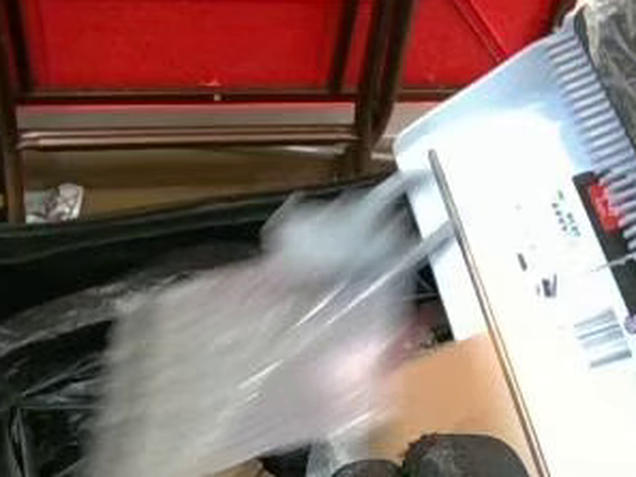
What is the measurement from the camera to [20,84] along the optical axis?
2.981ft

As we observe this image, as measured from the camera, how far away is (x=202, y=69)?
37.18 inches

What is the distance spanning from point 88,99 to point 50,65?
0.161 feet

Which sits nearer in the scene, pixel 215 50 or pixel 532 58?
pixel 532 58

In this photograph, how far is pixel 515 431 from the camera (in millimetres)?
439

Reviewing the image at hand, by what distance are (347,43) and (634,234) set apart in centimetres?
55.7

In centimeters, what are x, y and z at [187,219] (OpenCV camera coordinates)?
(-10.2, -1.4, 69.9)

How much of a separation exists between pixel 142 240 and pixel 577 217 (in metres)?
0.352

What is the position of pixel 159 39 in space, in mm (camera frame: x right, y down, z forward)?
(-157, -197, 908)

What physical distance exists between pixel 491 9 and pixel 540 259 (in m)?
0.557

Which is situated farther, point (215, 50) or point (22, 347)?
point (215, 50)

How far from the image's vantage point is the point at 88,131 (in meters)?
0.934

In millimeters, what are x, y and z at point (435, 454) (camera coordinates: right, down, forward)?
(12, 22, 86)

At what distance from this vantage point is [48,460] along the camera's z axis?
603 mm

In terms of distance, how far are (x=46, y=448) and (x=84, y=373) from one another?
5.9 centimetres

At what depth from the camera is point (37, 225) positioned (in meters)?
0.677

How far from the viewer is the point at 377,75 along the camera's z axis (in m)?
0.909

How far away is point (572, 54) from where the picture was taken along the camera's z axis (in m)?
0.490

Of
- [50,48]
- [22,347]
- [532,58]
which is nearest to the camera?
[532,58]

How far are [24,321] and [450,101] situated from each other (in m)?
0.342

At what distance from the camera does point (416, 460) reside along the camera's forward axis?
8.8 cm

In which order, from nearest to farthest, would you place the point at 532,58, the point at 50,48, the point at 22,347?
the point at 532,58 < the point at 22,347 < the point at 50,48
